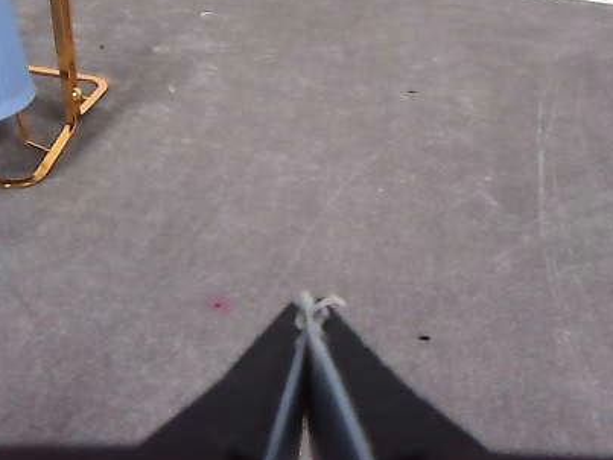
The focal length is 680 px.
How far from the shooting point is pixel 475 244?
0.349 meters

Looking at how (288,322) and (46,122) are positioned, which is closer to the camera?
(288,322)

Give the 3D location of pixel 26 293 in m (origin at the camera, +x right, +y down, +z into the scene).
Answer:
(-0.116, 0.026, 0.288)

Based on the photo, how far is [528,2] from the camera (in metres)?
0.680

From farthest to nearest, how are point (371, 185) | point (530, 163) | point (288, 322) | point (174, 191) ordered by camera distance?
point (530, 163) > point (371, 185) > point (174, 191) > point (288, 322)

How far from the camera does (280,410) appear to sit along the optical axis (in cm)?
9.1

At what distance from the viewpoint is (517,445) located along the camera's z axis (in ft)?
0.844

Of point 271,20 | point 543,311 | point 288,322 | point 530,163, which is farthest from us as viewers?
point 271,20

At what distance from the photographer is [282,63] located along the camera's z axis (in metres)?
0.495

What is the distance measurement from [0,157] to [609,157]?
1.192ft

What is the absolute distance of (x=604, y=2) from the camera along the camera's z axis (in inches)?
27.83

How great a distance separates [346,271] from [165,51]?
254 millimetres

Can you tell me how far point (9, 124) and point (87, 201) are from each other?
8.9 centimetres

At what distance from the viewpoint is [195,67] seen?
1.555 ft

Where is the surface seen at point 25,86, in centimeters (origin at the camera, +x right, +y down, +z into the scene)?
(-13.1, -6.7, 31.8)

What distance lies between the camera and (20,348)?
0.266 m

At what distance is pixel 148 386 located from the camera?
0.850 feet

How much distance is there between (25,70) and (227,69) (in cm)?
17.9

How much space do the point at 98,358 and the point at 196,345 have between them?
37mm

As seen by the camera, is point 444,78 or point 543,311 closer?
point 543,311

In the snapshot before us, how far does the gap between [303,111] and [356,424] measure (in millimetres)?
368

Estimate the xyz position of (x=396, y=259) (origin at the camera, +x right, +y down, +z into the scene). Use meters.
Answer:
(0.043, 0.014, 0.332)

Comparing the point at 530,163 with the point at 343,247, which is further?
the point at 530,163
